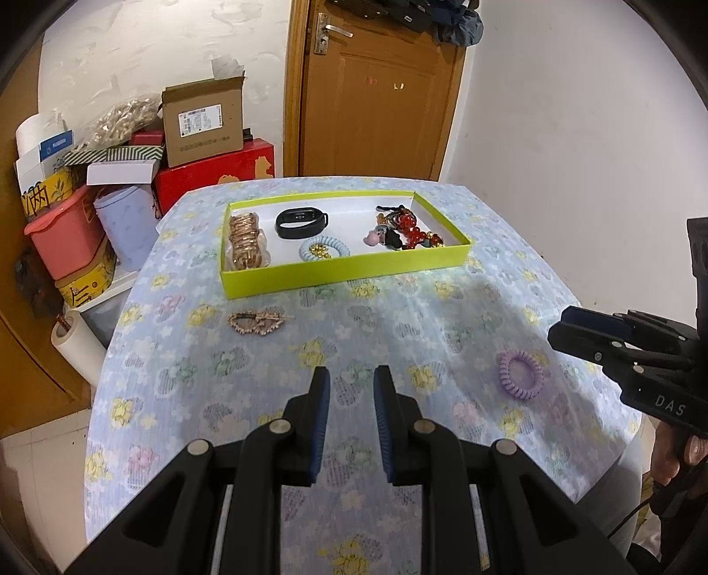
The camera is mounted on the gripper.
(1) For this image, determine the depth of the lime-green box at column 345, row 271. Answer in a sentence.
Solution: From where the picture was taken, the lime-green box at column 345, row 271 is about 0.266 m away.
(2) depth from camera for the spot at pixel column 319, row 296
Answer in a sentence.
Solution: From the viewpoint of this photo, the spot at pixel column 319, row 296 is 0.258 m away.
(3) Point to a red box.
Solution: column 213, row 177
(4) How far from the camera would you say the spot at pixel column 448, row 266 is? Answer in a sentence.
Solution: In camera coordinates, the spot at pixel column 448, row 266 has a depth of 0.311 m.
